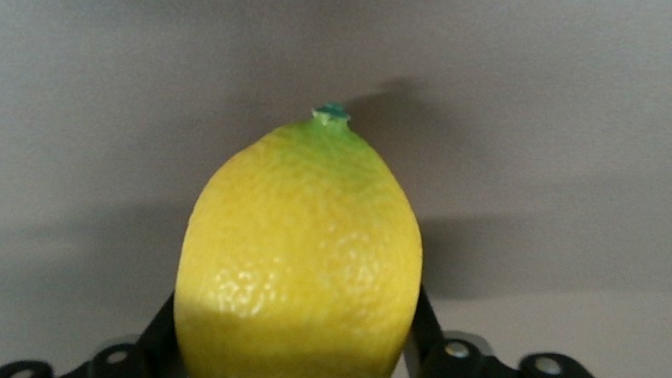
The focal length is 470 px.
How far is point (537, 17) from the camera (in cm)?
12.4
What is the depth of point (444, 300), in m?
0.171
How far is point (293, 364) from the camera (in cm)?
10.2
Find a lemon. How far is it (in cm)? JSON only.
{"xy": [299, 275], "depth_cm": 10.1}
